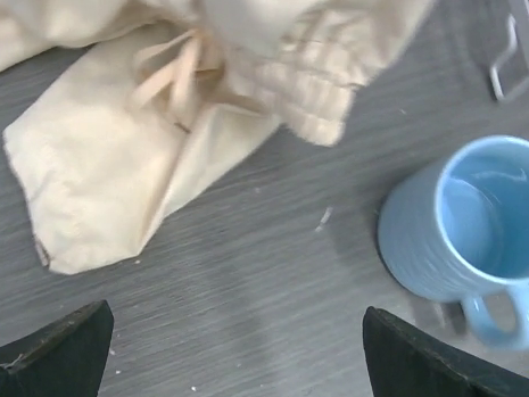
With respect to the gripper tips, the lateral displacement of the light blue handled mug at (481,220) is 18.7 centimeters to the right.
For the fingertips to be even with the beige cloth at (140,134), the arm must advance 20.1 centimeters.
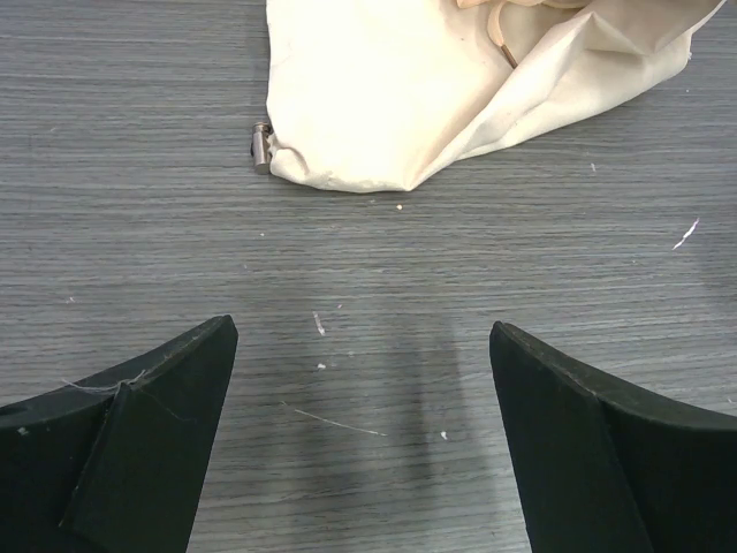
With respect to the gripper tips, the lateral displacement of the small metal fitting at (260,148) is 4.7 centimeters to the left.
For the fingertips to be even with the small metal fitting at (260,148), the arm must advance 9.4 centimeters.
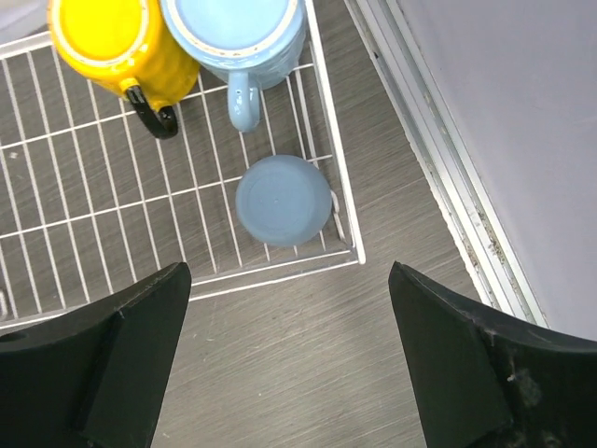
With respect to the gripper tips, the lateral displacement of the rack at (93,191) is 21.6 centimeters to the left.
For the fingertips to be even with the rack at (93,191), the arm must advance 20.3 centimeters.
